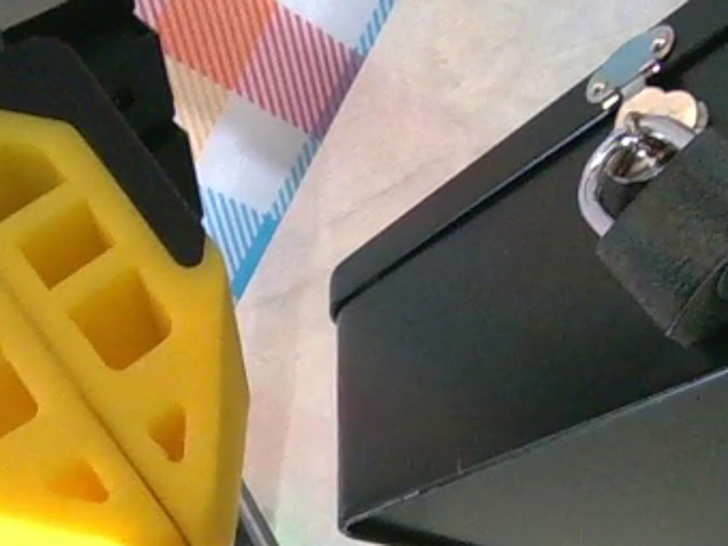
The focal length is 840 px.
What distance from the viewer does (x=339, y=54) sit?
2.634 ft

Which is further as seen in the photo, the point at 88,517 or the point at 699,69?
the point at 699,69

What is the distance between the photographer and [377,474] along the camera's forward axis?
22.1 cm

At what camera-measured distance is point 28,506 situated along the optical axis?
0.089 metres

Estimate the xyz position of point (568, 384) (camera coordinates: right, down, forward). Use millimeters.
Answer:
(43, 24, 181)

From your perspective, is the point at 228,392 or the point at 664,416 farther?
the point at 664,416

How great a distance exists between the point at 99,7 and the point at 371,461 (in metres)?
0.132

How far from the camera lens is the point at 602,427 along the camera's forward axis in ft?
0.571

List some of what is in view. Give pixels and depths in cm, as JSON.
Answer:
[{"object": "padlock", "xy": [694, 238], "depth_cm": 15.3}, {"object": "black box", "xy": [525, 380], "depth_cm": 19.1}]

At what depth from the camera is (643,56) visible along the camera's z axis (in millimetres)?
193

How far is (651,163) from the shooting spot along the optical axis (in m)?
0.180

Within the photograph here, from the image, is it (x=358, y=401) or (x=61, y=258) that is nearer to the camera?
(x=61, y=258)

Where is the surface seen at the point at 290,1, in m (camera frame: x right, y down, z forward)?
(-0.067, -0.242, 0.768)

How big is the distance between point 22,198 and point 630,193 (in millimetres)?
124

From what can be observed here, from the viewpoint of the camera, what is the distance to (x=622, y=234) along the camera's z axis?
0.550 ft

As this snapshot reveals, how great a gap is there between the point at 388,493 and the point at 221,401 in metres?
0.123

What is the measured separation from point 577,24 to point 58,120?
1.522 ft

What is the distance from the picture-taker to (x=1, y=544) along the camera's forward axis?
9.2cm
